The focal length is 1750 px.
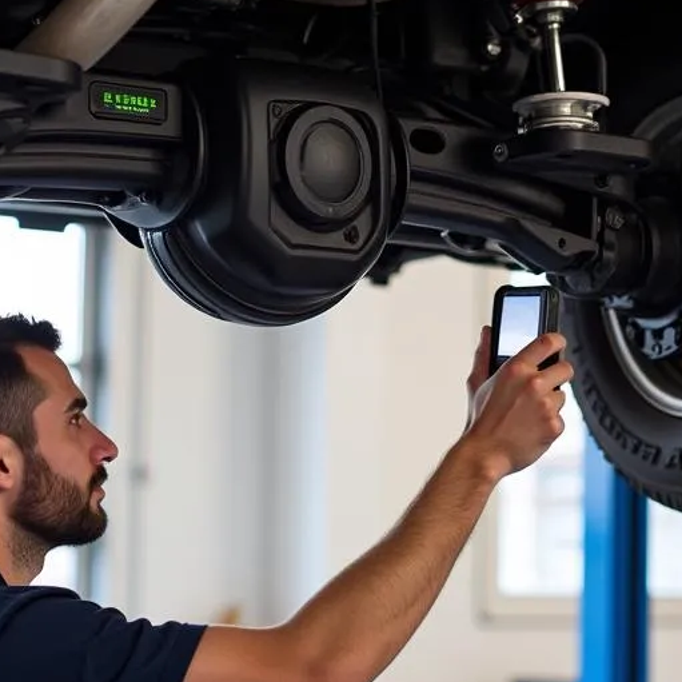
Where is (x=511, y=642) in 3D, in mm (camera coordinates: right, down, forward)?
(757, 1337, 7865)

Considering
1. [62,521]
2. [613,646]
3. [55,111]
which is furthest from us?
[613,646]

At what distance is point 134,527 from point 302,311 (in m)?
5.57

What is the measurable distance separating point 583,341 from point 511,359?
1.50 feet

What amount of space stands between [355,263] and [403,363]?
5.94 meters

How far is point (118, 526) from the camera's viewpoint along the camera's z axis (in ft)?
23.8

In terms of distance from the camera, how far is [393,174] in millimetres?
1795

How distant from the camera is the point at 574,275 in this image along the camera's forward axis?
6.80ft

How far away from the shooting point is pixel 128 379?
7.29 meters

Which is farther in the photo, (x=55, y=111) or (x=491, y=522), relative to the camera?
(x=491, y=522)

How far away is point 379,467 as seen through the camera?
740cm

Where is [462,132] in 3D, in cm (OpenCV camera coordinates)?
(13, -23, 194)

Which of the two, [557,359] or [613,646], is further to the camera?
[613,646]

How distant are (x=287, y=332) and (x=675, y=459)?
5555 millimetres

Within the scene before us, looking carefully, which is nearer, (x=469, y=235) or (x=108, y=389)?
(x=469, y=235)

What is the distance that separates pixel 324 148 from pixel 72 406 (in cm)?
49

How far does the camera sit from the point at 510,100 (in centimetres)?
206

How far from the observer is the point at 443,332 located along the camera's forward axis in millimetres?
7760

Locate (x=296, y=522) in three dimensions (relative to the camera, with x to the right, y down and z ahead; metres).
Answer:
(-0.19, 0.76, 7.40)

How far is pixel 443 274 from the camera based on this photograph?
7.77m

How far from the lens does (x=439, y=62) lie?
2.01 meters

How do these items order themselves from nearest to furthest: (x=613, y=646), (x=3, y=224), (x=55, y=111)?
(x=55, y=111)
(x=613, y=646)
(x=3, y=224)

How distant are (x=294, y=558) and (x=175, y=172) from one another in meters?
5.76
